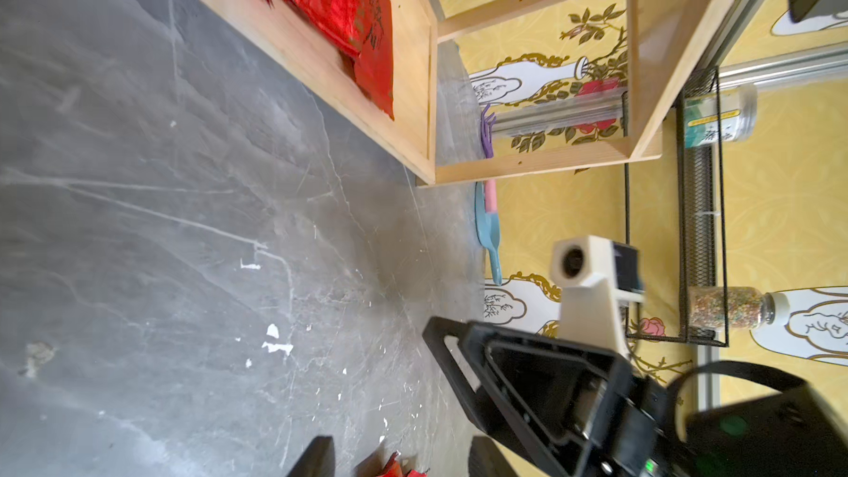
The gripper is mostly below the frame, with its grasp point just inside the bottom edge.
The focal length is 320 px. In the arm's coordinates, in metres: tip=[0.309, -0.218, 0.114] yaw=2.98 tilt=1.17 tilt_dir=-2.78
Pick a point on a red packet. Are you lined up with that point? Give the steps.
Red packet: at (374, 63)
Going straight down, the gripper lands at: (180, 394)
Error right in the image: about 0.102 m
Error up in the image: about 0.188 m
Image right, in the arm's axes = (cos(yaw), sin(yaw)) = (cos(2.98), sin(2.98)) = (-0.987, 0.161)
Image up, in the arm's axes = (-sin(yaw), cos(yaw)) = (-0.161, -0.987)
Move = error right * image right + error up * image up = 0.102 * (-0.987, 0.161) + 0.188 * (-0.161, -0.987) = (-0.131, -0.169) m
Target = tip + move = (0.309, -0.218) + (-0.131, -0.169) = (0.178, -0.387) m
Distance to move = sqrt((-0.131)^2 + (-0.169)^2) = 0.214 m
Lined up (within 0.02 m)? 0.214 >= 0.02, so no
